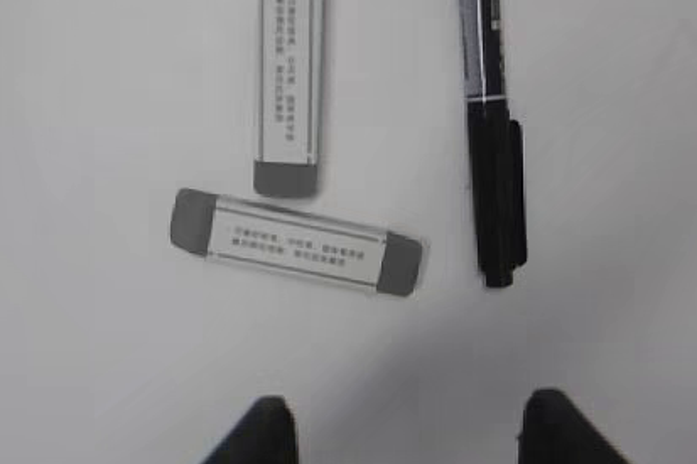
If the eraser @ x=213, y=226 were shoved to the right across the picture, would it head toward the edge or the middle?

the middle

If the eraser were pushed to the left in the image, would it end up nearer the photo's centre?

no

